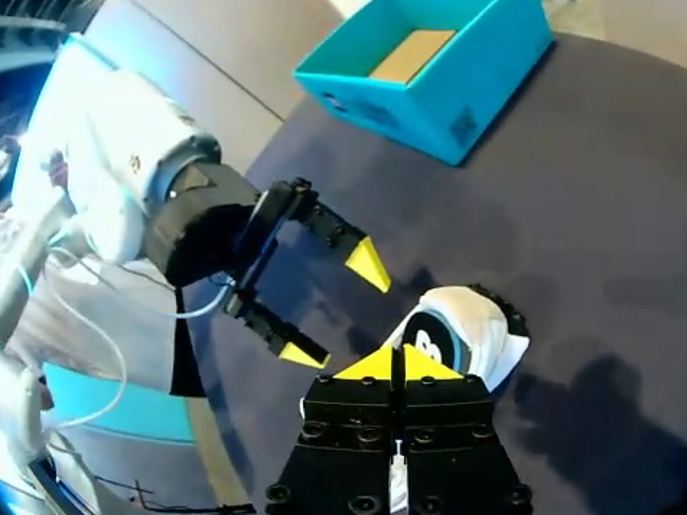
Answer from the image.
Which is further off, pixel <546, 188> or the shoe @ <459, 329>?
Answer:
pixel <546, 188>
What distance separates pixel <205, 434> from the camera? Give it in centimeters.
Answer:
189
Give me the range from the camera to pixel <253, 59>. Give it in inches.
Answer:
55
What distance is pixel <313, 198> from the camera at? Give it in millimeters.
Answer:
215
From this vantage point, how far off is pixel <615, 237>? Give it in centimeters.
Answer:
21
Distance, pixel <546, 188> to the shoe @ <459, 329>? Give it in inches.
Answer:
8
